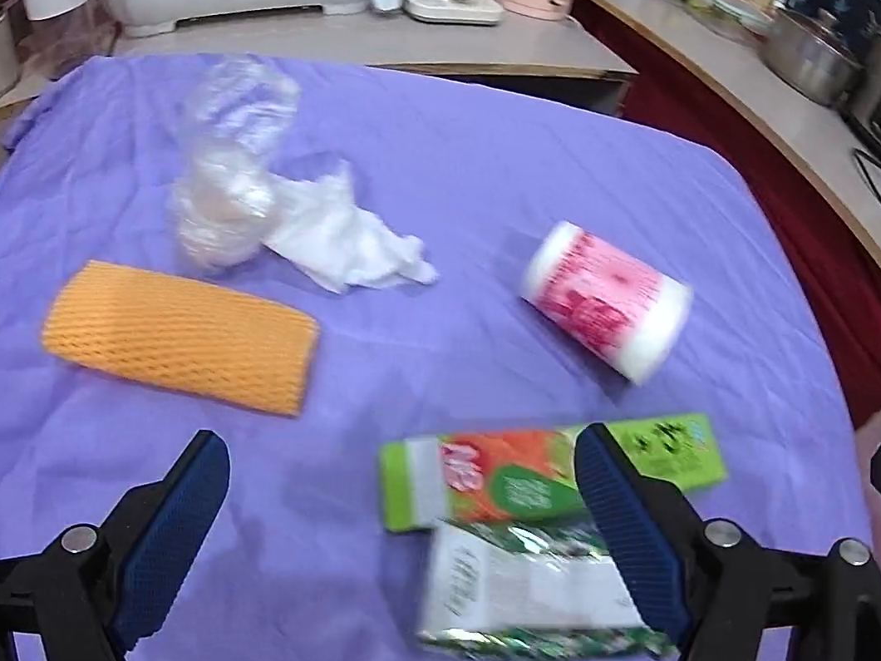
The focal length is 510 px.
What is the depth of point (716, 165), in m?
0.449
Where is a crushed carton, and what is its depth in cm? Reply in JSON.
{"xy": [530, 599], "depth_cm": 15.1}
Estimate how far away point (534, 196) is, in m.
0.356
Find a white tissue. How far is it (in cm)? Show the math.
Position in the image: (347, 238)
Edges: (279, 175), (384, 286)
Apparent size = sqrt((384 - 279)^2 + (286 - 175)^2) = 153 px
Actual size: about 8.4 cm
Depth = focal length * actual size / apparent size = 510 * 8.4 / 153 = 28.0 cm
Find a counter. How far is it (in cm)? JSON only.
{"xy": [364, 42], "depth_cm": 54.9}
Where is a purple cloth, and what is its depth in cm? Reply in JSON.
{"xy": [480, 184], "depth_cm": 35.3}
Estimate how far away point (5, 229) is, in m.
0.264
